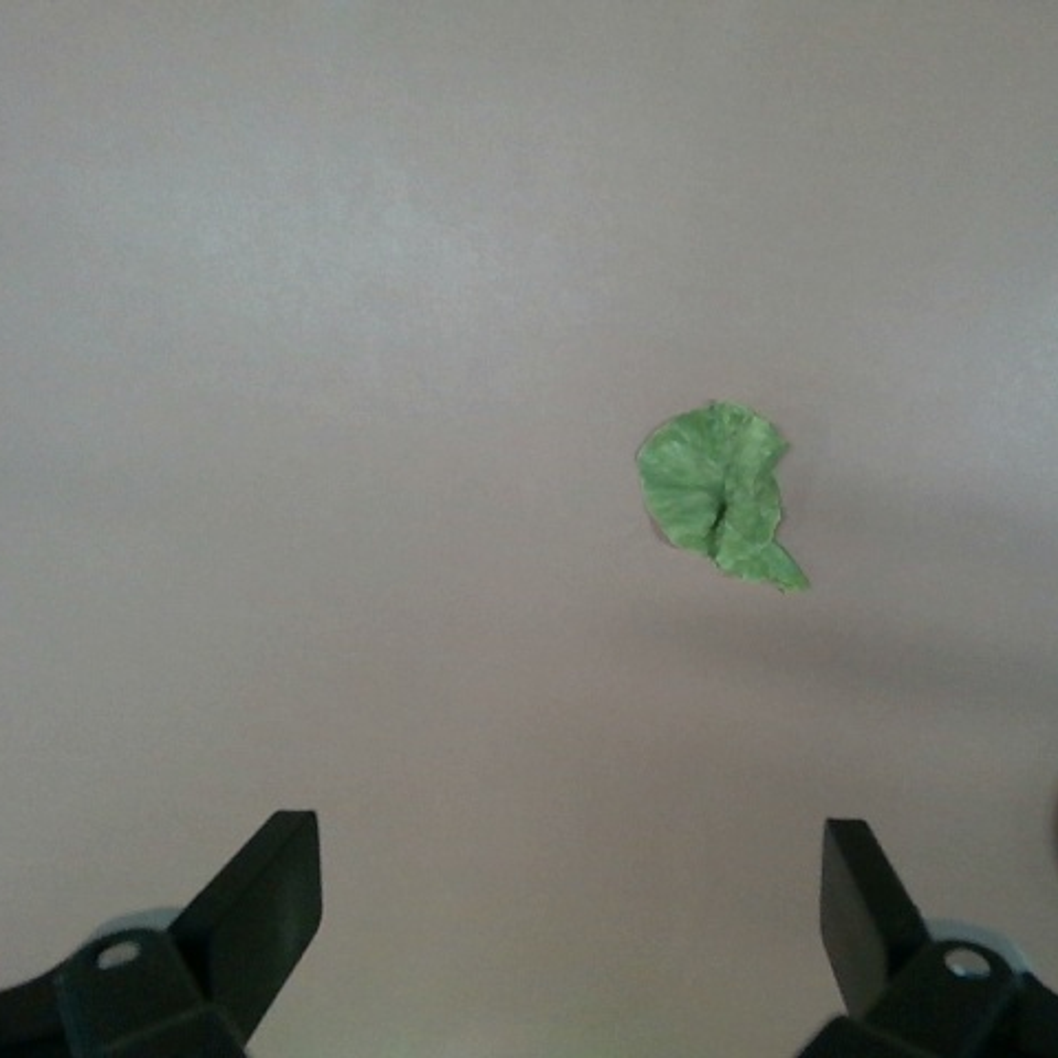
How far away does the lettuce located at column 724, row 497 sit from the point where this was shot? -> 594mm
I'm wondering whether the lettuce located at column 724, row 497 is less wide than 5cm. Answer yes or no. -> No
